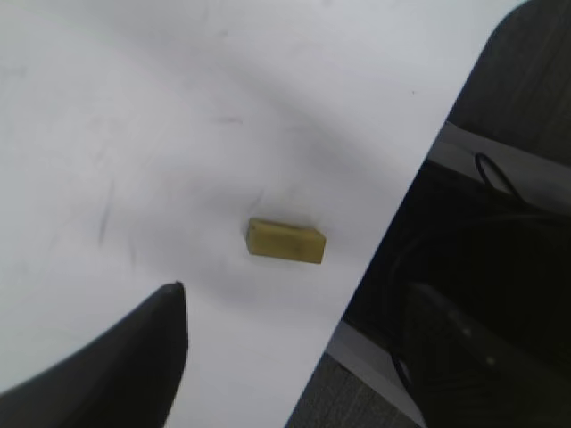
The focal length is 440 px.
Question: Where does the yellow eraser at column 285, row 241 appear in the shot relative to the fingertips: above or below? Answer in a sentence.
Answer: In the shot, the yellow eraser at column 285, row 241 is above the fingertips.

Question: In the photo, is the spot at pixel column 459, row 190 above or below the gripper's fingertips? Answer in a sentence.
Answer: The spot at pixel column 459, row 190 appears above the gripper's fingertips in the photo.

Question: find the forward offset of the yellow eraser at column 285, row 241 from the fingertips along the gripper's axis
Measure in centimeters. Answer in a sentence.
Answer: For the fingertips to be even with the yellow eraser at column 285, row 241, the arm must advance 6.7 cm.

